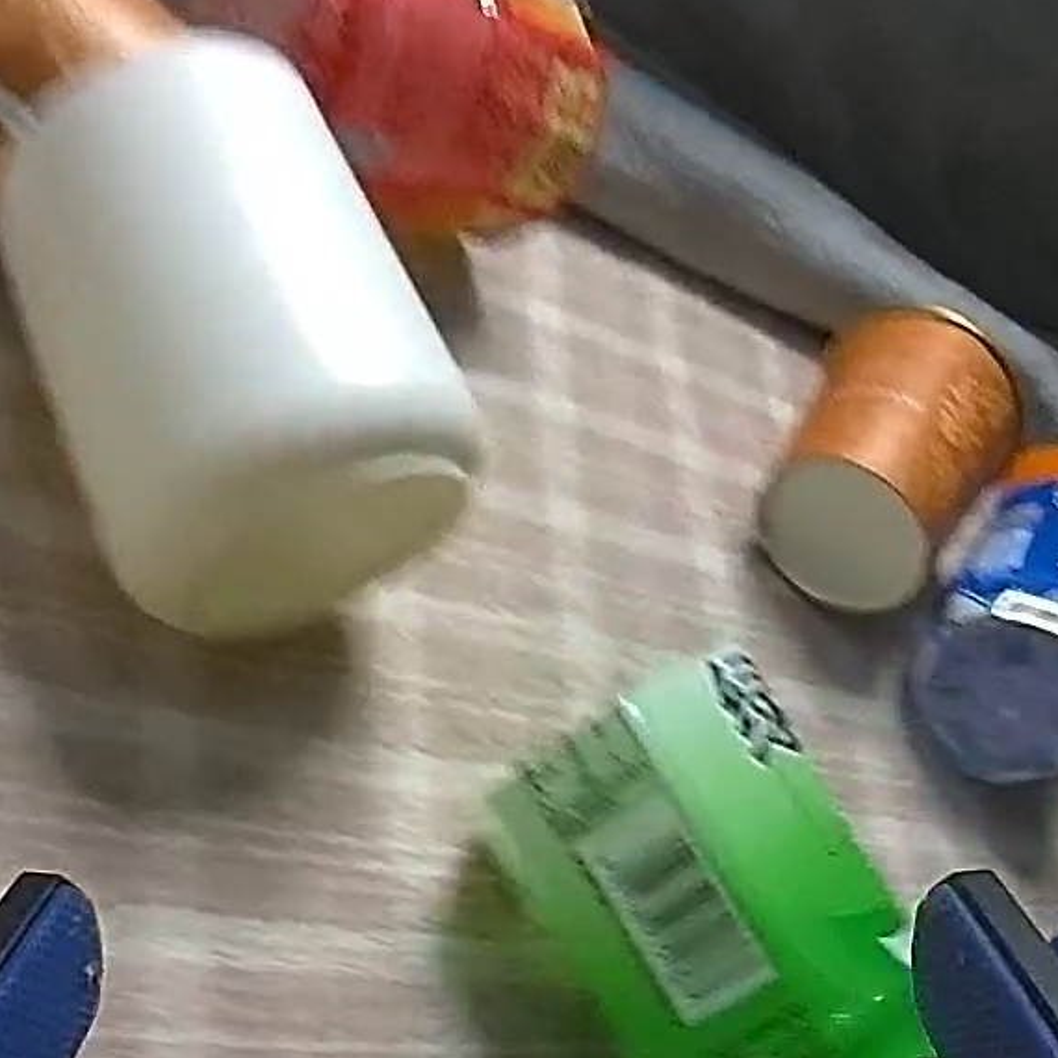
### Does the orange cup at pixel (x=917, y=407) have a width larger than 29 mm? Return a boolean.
True

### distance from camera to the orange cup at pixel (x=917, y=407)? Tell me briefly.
Depth: 306 mm.

